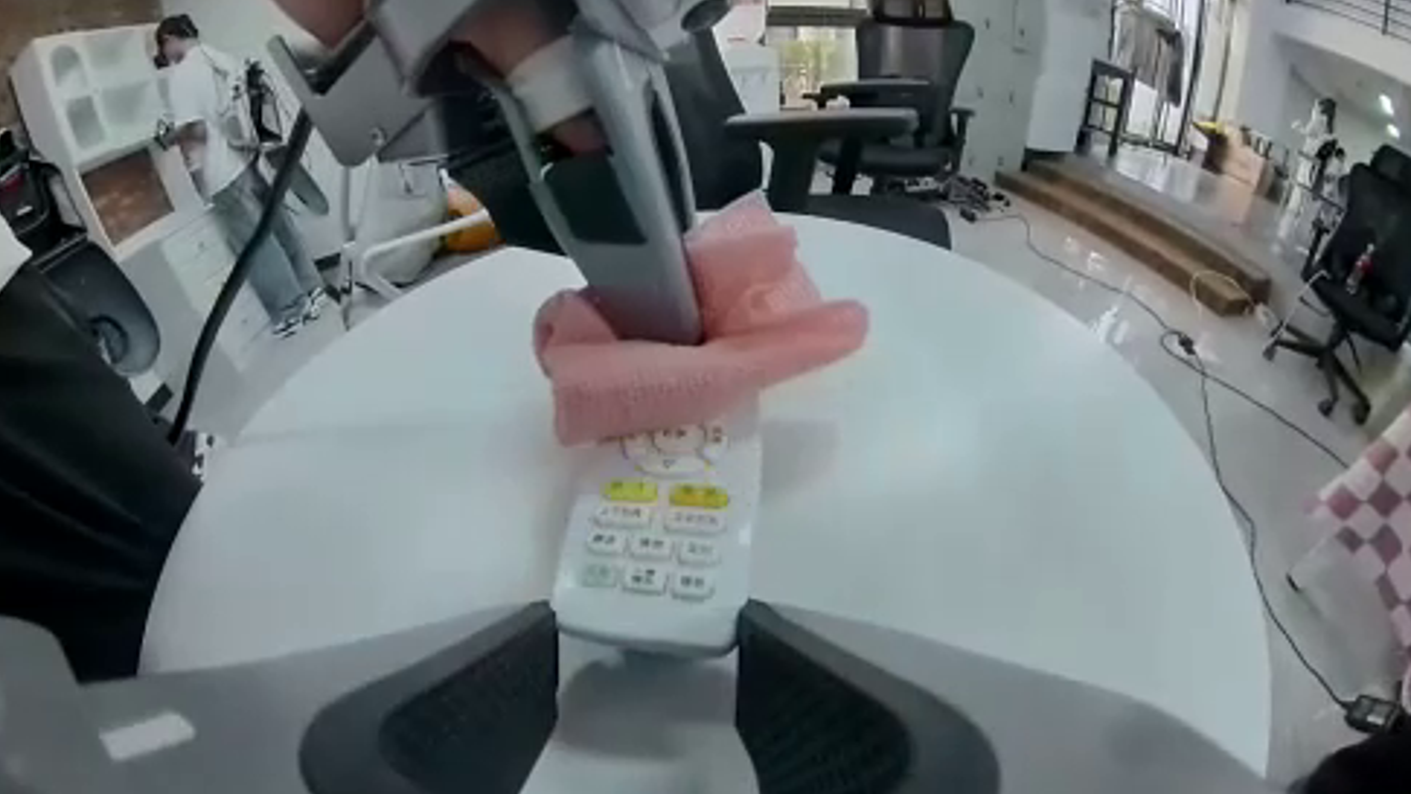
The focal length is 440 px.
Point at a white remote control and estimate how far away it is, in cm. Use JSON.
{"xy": [661, 527], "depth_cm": 11.1}
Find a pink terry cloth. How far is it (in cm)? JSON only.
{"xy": [769, 327], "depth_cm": 13.7}
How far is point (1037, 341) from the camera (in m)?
0.194
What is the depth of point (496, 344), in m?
0.266
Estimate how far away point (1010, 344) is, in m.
0.196
